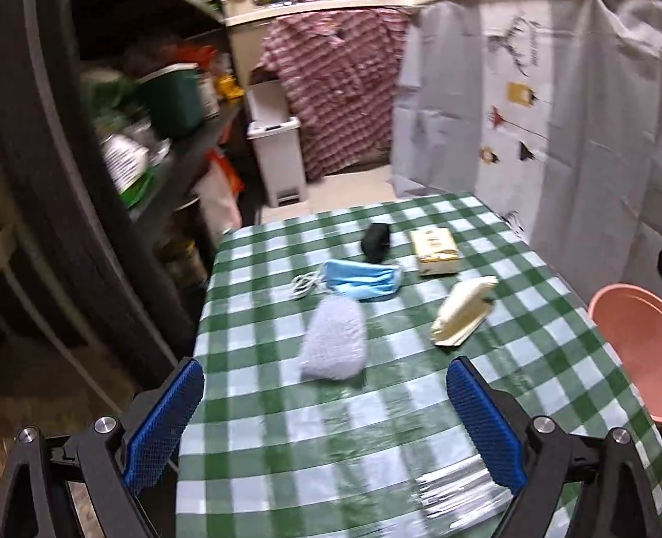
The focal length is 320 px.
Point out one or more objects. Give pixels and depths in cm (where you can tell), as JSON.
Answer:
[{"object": "white pedal bin", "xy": [275, 163], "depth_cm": 115.7}, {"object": "green checked table", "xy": [377, 450], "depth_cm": 22.8}, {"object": "cream folded packet", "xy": [462, 314], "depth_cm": 30.2}, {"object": "white foam net", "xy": [334, 337]}, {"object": "blue face mask", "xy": [362, 280], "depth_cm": 36.8}, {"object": "clear wrapper", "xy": [459, 494]}]

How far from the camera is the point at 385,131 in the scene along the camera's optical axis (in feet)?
4.41

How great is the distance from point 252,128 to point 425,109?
668 mm

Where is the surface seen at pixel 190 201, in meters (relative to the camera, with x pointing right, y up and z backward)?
(-0.316, 0.153, -0.650)

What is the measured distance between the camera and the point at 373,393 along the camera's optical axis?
273 mm

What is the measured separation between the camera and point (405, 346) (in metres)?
0.31

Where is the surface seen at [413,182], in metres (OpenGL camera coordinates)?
(0.323, 0.341, -1.181)

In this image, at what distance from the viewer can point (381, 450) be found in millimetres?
227

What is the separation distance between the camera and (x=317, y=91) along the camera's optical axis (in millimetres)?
1178

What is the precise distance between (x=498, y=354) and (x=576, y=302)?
142mm

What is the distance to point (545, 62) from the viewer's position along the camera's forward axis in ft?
1.64

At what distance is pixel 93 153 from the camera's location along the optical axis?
203 mm

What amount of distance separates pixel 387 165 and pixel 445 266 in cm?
118.7

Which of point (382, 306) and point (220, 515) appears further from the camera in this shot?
point (382, 306)

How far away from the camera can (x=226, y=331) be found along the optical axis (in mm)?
355

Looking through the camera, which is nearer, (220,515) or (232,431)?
(220,515)

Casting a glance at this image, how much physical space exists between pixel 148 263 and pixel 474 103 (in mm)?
1017

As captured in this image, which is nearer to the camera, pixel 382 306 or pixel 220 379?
pixel 220 379
